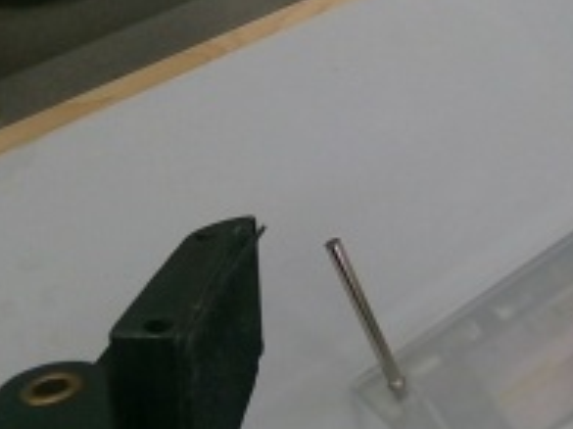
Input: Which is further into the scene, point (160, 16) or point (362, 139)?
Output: Point (160, 16) lies farther out.
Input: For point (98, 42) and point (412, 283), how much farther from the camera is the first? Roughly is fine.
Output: 50 in, approximately.
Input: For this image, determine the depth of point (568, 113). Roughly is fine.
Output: It's 13 in away.
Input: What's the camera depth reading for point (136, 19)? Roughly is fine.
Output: Estimated at 63 in.
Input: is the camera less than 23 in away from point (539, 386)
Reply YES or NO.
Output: YES
